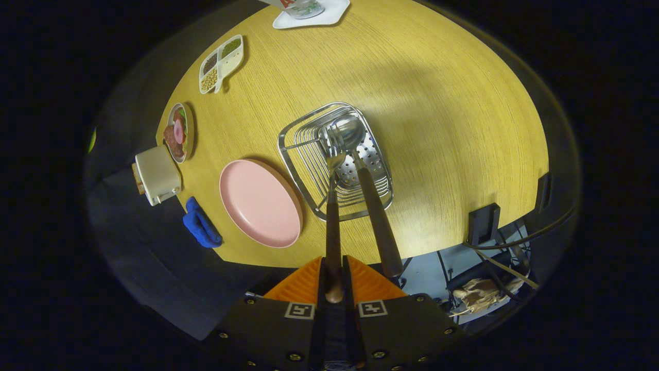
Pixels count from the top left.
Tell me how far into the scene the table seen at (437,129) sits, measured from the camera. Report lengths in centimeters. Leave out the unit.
16.8

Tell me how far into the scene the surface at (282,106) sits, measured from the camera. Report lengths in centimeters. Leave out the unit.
22.2

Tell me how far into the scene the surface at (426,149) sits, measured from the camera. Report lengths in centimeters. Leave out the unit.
18.4

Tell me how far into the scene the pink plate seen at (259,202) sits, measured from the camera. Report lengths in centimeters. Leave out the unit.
30.8

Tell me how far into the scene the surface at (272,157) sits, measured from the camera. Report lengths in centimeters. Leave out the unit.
26.3

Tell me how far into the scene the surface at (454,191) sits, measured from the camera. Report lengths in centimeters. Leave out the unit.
19.0

